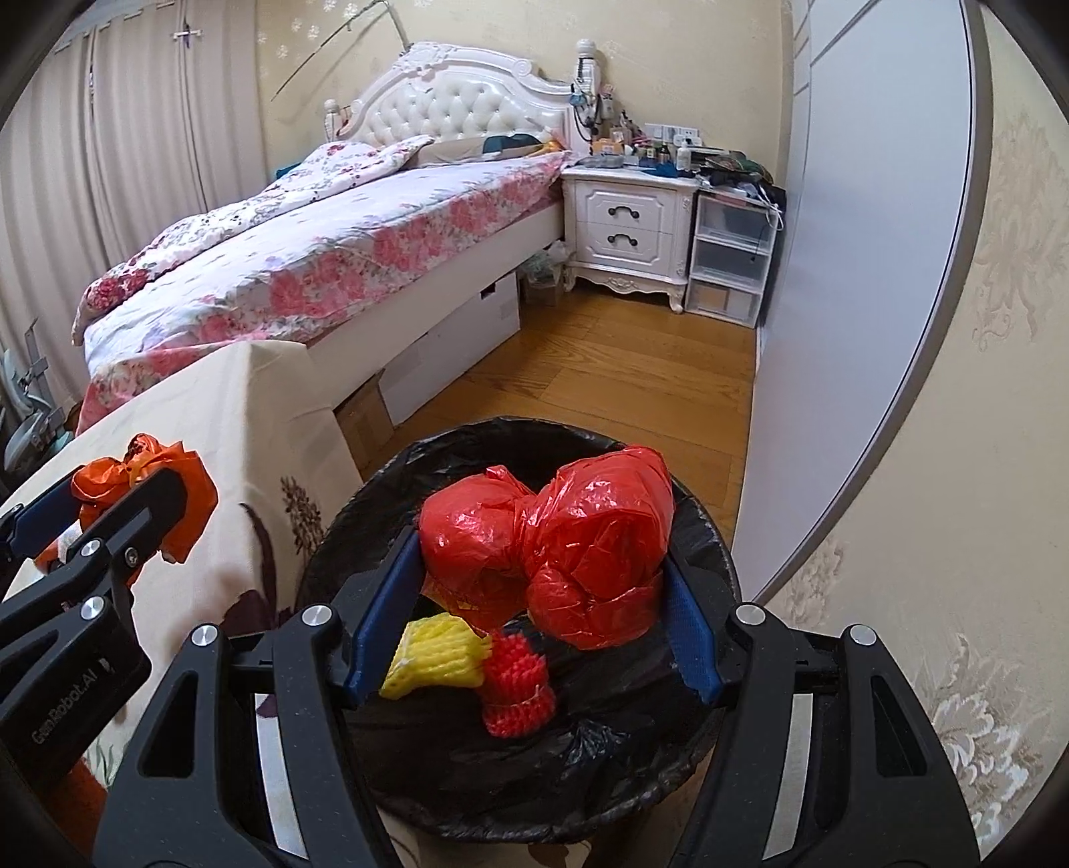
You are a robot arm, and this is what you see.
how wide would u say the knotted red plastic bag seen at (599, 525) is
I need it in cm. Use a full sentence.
To grasp the knotted red plastic bag seen at (599, 525), the gripper must open about 3.6 centimeters.
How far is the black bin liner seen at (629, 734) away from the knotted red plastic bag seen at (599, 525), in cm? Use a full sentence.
The direct distance between the black bin liner seen at (629, 734) and the knotted red plastic bag seen at (599, 525) works out to 21.1 centimeters.
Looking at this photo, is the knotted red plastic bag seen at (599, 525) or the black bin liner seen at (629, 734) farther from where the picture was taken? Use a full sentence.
From the camera's viewpoint, the farther of the knotted red plastic bag seen at (599, 525) and the black bin liner seen at (629, 734) is the black bin liner.
